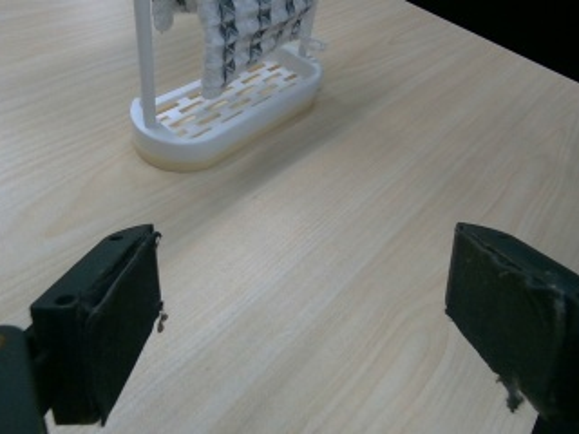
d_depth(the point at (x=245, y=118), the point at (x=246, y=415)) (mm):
93
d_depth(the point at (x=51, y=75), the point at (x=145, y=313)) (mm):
210
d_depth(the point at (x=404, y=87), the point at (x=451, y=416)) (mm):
192
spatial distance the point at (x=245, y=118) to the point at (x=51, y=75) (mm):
161
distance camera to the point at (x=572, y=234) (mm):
287
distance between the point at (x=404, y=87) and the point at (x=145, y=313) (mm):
357
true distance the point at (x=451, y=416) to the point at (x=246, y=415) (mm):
96
